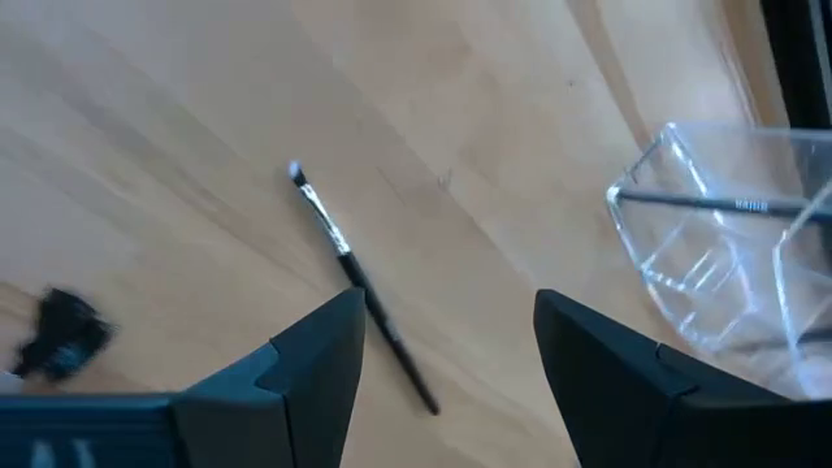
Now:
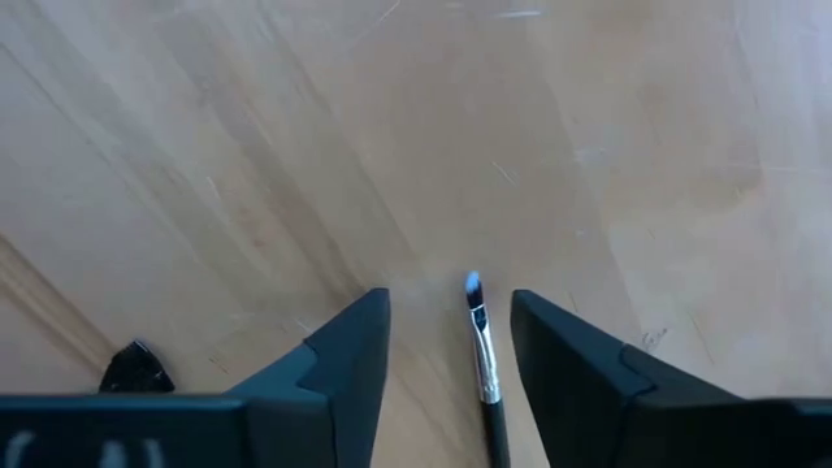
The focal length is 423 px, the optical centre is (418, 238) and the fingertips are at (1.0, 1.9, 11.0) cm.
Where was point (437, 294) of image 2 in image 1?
[271, 184]
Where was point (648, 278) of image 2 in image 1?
[421, 135]
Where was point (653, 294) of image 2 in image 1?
[432, 144]
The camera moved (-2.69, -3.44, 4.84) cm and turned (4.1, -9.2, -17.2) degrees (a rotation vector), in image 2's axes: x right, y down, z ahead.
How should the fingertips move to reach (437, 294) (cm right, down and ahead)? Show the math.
Same point in image 1: (271, 184)
Lens distortion: small
Corrected for the turn = (271, 184) rotated by (-4.1, 9.2, 17.2) degrees = (361, 186)
Parallax in y = 186 - 294 = -108 px
Pixels from centre = 186 - 238 = -52 px
Depth = (focal length * move down - pixels from centre * move ahead) / parallax = (423 * (-3.44) - (-52) * 4.84) / (-108) = (-1455.12 - (-251.68)) / (-108) = -1203.44 / (-108) = 11.1 cm
Right of the camera = (x - centre x) * depth / focal length = (437 - 418) * 11.1 / 423 = 0.5 cm
Down from the camera = (y - centre y) * depth / focal length = (294 - 238) * 11.1 / 423 = 1.5 cm
Offset = (right, down, depth) - fingertips = (0.5, 1.5, 11.1) - (1.0, 1.9, 11.0) = (-0.5, -0.4, 0.1) cm
If I closed now, would that point be between the fingertips? yes
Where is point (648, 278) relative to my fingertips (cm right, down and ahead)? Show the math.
Same point in image 1: (421, 135)
Lens distortion: small
Corrected for the turn = (421, 135) rotated by (-4.1, 9.2, 17.2) degrees = (514, 180)
Parallax in x = 514 - 648 = -134 px
Pixels from centre = 514 - 418 = 96 px
Depth = (focal length * move right - pixels from centre * move ahead) / parallax = (423 * (-2.69) - 96 * 4.84) / (-134) = (-1137.87 - 464.64) / (-134) = -1602.51 / (-134) = 12.0 cm
Right of the camera = (x - centre x) * depth / focal length = (648 - 418) * 12.0 / 423 = 6.5 cm
Down from the camera = (y - centre y) * depth / focal length = (278 - 238) * 12.0 / 423 = 1.1 cm
Offset = (right, down, depth) - fingertips = (6.5, 1.1, 12.0) - (1.0, 1.9, 11.0) = (5.5, -0.8, 1.0) cm
If I closed now, would that point be between the fingertips? no
